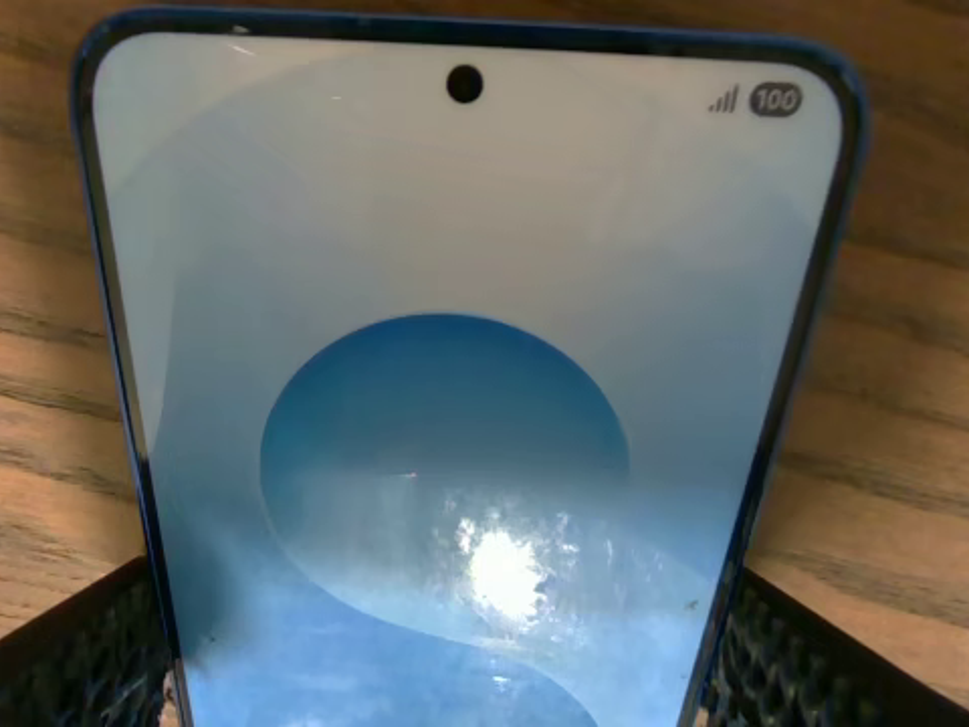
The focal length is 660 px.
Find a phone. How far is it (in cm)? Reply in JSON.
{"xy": [467, 231], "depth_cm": 6.6}
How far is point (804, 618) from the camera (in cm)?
7.3
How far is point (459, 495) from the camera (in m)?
0.08
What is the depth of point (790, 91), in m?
0.06
